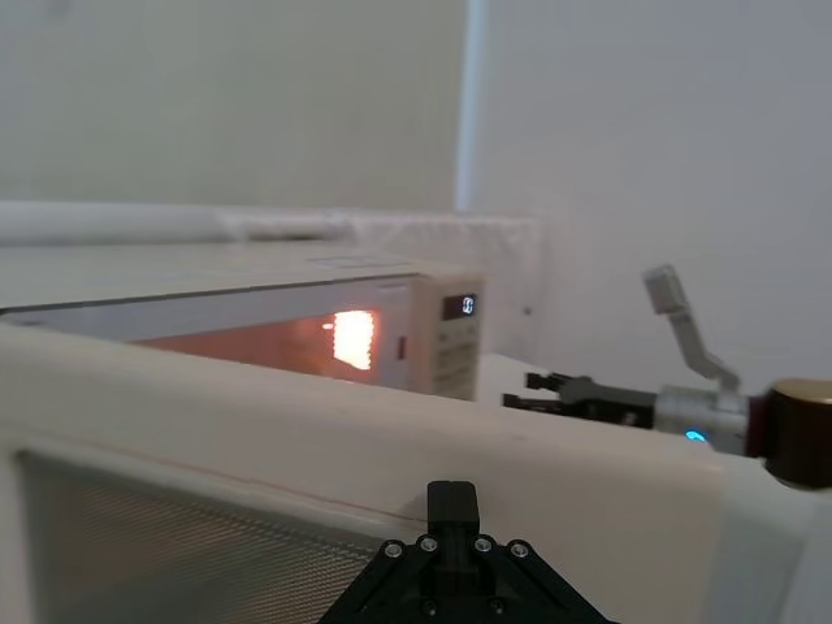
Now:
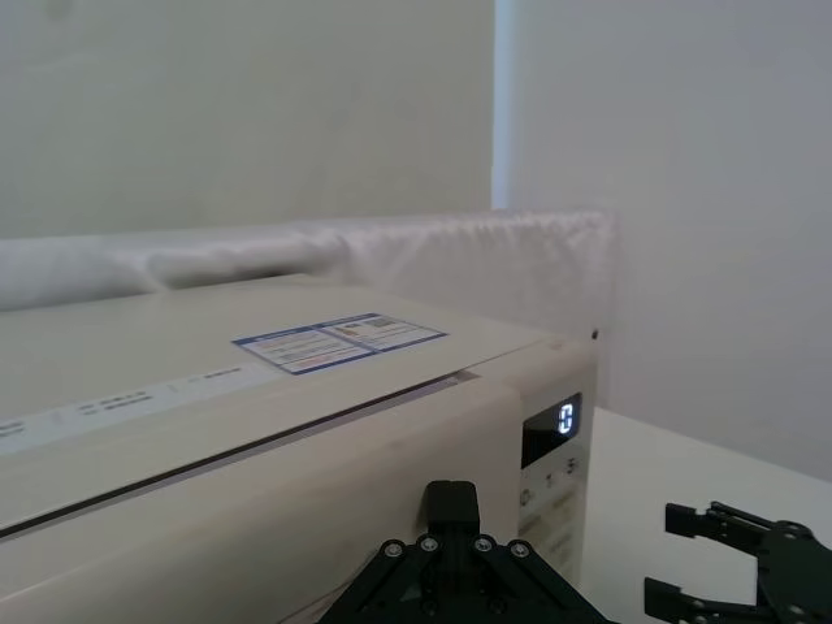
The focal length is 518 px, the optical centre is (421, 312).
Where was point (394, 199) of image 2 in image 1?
[381, 199]
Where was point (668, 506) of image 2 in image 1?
[528, 373]
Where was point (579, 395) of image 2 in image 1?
[475, 295]
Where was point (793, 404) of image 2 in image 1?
[661, 364]
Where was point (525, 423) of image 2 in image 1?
[445, 298]
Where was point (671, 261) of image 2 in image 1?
[583, 258]
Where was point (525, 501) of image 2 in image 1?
[442, 339]
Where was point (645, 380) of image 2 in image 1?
[563, 347]
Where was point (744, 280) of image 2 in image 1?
[631, 273]
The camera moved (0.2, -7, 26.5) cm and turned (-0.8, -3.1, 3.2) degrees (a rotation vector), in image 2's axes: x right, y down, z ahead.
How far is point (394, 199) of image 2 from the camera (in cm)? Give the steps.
Same point in image 1: (381, 199)
Lens distortion: small
Corrected for the turn = (381, 199) rotated by (0.8, 3.1, -3.2) degrees = (403, 193)
Disparity in x = 403 - 394 = 9 px, too small to triangulate
Depth by eye ≈ 75.5 cm
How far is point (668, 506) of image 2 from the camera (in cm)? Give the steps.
Same point in image 1: (528, 373)
Lens distortion: small
Corrected for the turn = (528, 373) rotated by (0.8, 3.1, -3.2) degrees = (560, 360)
Disparity in y = 360 - 506 = -146 px
Pixels from centre = 360 - 312 = 48 px
Depth = (focal length · move down - pixels from centre · move ahead) / disparity = (518 · (-7) - 48 · 26.5) / (-146) = (-3626 - 1272) / (-146) = -4898 / (-146) = 33.5 cm
